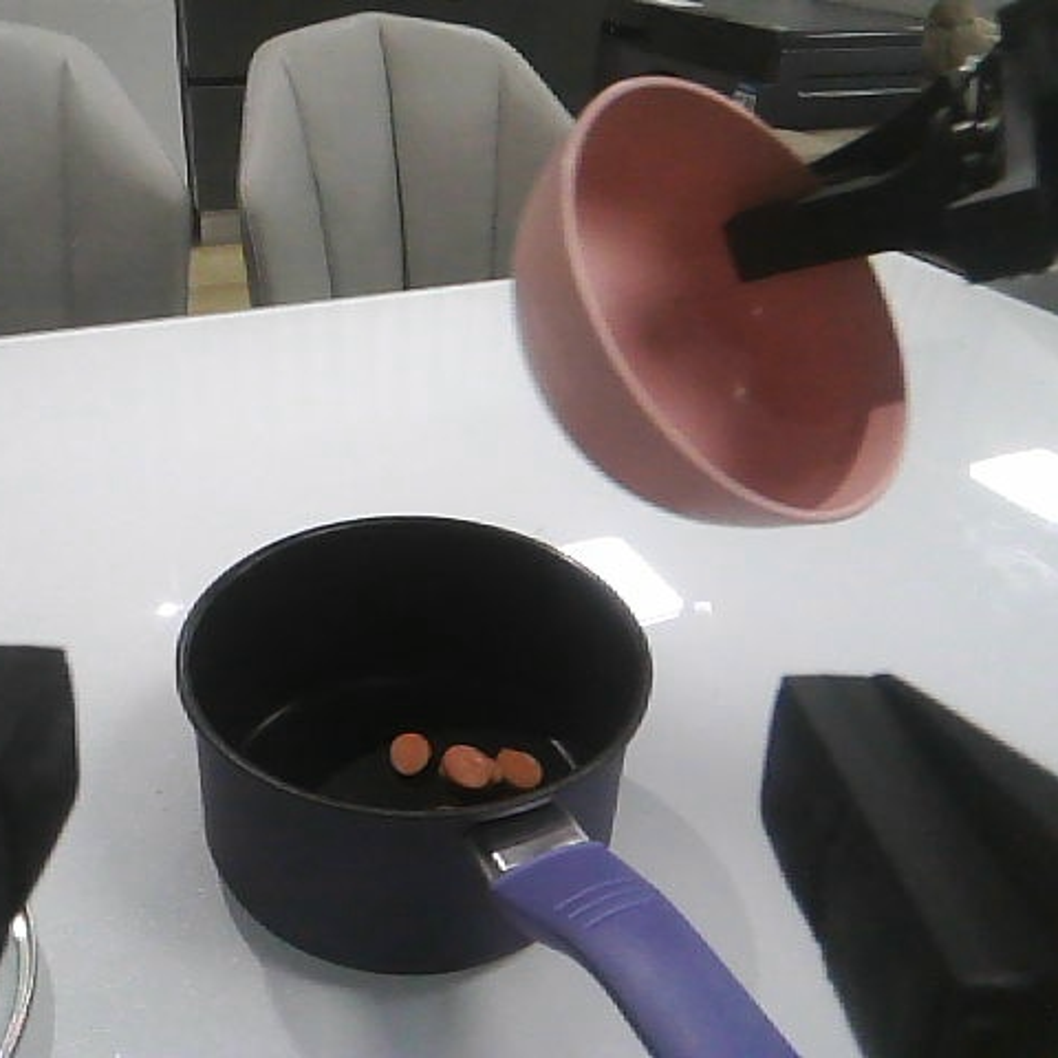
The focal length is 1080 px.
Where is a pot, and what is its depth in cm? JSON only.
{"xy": [371, 629], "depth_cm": 46.9}
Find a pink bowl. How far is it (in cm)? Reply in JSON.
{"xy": [739, 402], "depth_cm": 34.7}
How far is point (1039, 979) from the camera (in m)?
0.071
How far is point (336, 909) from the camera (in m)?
0.349
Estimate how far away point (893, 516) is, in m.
0.633
